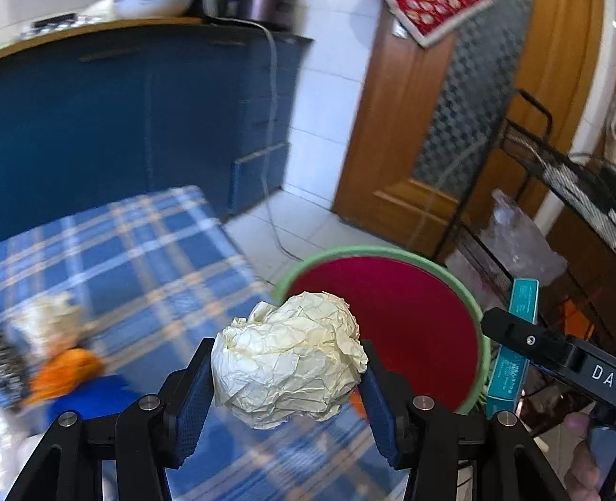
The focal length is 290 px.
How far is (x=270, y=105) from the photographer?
3.498ft

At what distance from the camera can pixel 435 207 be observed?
114.6 centimetres

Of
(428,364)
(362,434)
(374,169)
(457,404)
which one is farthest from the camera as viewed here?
(374,169)

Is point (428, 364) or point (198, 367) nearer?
point (198, 367)

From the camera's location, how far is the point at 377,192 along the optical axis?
48.18 inches

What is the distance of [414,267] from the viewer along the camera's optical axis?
14.44 inches

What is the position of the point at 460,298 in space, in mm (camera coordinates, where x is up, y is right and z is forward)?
(-55, 188, 324)

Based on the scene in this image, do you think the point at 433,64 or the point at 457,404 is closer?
the point at 457,404

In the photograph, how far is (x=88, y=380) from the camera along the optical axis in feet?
0.456

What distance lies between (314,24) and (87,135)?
1001 millimetres

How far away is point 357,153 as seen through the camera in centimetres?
116.2

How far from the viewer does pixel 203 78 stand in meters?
0.704

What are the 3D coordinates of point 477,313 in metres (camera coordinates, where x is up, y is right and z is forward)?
(-0.070, 0.198, 0.297)

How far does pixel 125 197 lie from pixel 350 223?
986mm

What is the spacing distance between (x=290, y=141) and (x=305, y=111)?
0.169m

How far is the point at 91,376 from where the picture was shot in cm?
14.3

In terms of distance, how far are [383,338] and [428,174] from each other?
879 mm

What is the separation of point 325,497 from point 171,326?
0.558ft

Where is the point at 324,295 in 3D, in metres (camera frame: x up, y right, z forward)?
(-0.017, 0.006, 0.111)

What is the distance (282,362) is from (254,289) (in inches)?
6.78

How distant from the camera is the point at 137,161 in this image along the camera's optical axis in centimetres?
64.6

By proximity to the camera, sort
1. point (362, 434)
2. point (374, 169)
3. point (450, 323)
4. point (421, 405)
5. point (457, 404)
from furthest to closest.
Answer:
point (374, 169), point (450, 323), point (457, 404), point (362, 434), point (421, 405)

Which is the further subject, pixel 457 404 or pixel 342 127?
pixel 342 127
